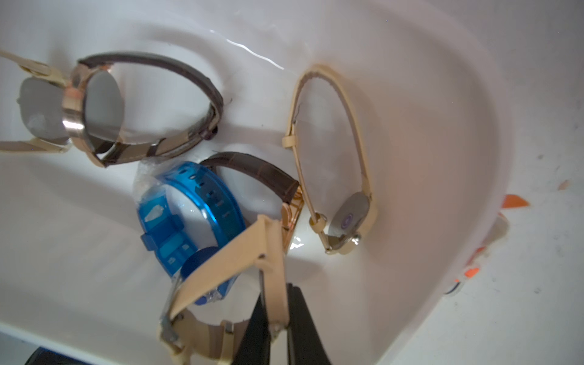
Check whether the distance from the camera to the point at (130, 211) is below 2.3 in. Return JSON.
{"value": false}
Under 2.5 in from the camera, the brown-strapped gold watch at (252, 167)? Return JSON.
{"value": false}
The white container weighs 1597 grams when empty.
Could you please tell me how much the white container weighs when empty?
The white container weighs 1597 grams when empty.
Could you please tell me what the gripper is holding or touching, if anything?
A beige-strapped watch
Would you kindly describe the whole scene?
Several wristwatches lie in a smooth white container, with straps in beige, brown and bright blue. A dark gripper reaches in from the bottom edge at one of the beige ones. Outside the container on the right, a partly hidden item with orange parts rests on a pale surface.
How far is the slim beige watch at (335, 158) from where the picture was taken, in inches? Roughly is fine. Return JSON.
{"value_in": 5}
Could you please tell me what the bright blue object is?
It is a wristwatch with a blue strap.
I'm wondering how far the point at (207, 74) is from the brown-strapped gold watch at (252, 167). [inches] Roughly is fine. Return JSON.
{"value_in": 2}
